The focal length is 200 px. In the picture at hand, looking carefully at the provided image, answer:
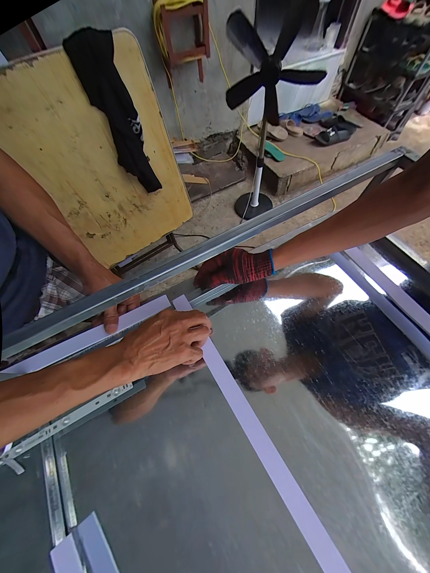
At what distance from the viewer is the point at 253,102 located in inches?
57.06

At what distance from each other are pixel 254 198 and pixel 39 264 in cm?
138.4

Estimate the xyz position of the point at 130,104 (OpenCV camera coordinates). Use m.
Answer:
(-0.248, -0.531, 0.591)

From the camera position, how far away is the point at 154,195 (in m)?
0.82

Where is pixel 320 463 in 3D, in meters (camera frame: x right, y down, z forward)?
(0.232, 0.389, 0.447)

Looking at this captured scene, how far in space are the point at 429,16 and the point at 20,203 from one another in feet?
7.36

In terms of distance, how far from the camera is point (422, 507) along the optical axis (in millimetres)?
275

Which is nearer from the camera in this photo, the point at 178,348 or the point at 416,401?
the point at 178,348

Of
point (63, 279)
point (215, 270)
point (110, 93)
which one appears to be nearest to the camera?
point (215, 270)

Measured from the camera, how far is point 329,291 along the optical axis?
1.864 ft

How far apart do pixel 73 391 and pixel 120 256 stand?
0.78 metres

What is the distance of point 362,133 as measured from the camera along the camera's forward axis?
1511 mm

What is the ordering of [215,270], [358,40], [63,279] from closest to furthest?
[215,270]
[63,279]
[358,40]

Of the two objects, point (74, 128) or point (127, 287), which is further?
point (74, 128)

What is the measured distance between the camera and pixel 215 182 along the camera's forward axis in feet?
5.47

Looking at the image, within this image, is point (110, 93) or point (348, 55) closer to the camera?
point (110, 93)

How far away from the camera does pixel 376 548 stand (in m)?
0.26

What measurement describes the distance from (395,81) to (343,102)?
339 millimetres

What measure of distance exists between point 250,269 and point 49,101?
0.68 m

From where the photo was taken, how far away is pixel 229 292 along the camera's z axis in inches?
17.36

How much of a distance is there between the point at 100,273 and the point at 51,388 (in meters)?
0.21

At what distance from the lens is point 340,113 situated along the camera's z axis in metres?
1.62

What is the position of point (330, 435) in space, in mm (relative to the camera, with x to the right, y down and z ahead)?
(274, 354, 481)
